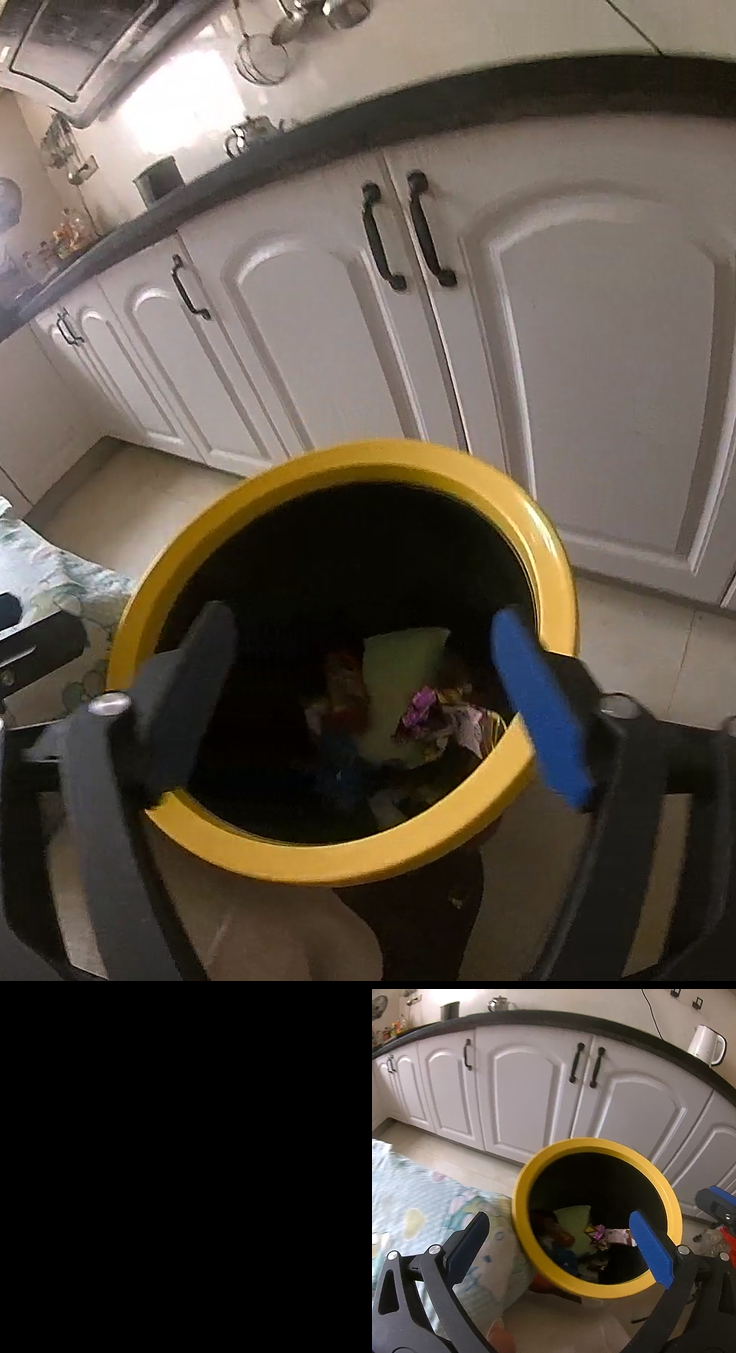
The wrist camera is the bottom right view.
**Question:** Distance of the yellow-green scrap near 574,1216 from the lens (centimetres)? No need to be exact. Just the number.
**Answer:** 41

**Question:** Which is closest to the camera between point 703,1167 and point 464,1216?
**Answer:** point 464,1216

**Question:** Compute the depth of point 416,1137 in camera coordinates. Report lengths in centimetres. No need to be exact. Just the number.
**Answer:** 94

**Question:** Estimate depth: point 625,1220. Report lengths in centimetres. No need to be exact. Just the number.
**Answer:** 36

